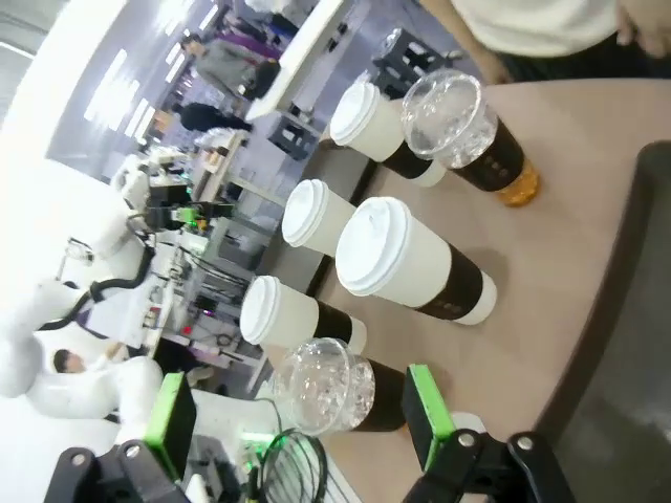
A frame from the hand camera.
### Could you estimate how far the spot at pixel (x=562, y=409) is from the camera? Tell me briefly.
The depth is 0.261 metres.

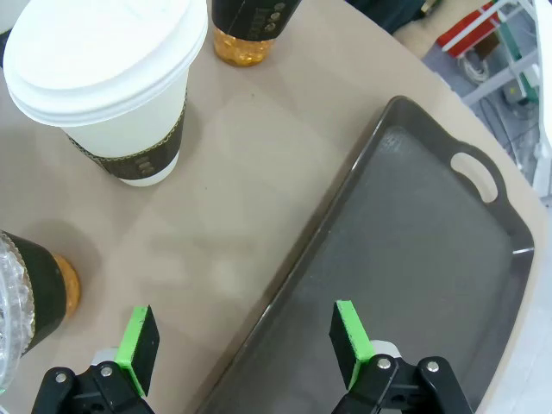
### Could you estimate how far the white cup seen at (x=111, y=78) is from the camera? Tell me briefly.
The depth is 0.083 metres.

